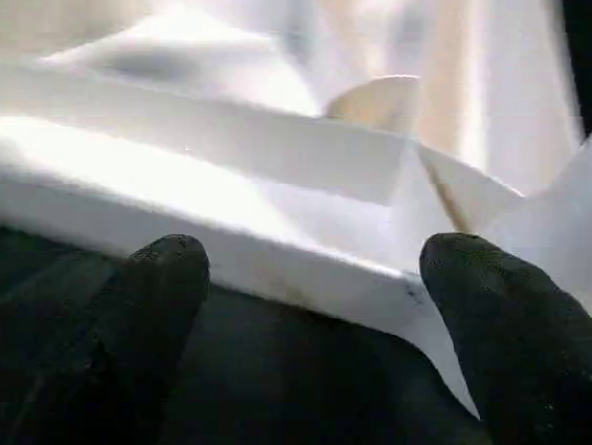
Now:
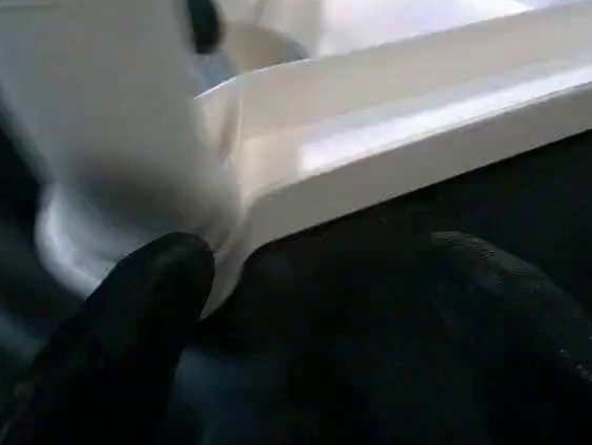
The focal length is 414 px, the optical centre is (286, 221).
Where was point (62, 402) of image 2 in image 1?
on the gripper
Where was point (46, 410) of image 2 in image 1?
on the gripper
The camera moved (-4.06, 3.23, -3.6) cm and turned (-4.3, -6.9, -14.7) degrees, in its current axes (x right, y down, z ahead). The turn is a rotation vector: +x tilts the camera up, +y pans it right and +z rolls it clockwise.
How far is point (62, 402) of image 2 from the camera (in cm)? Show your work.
Match in image 1: it moves with the camera, so can't triangulate
Depth by eye: about 5.9 cm
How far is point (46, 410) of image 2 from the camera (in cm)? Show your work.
Match in image 1: it moves with the camera, so can't triangulate
Depth by eye: about 5.7 cm
